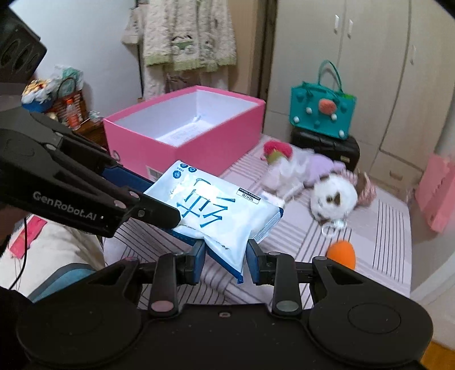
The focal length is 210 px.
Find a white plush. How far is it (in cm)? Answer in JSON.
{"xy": [334, 195], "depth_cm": 28.7}
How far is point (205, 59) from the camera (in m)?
0.965
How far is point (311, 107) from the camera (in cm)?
84.4
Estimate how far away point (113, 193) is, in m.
0.104
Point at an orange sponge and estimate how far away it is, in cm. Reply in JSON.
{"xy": [341, 252], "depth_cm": 24.3}
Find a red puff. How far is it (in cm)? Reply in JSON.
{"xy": [270, 145], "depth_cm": 43.2}
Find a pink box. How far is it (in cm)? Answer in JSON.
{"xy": [188, 114], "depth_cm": 53.8}
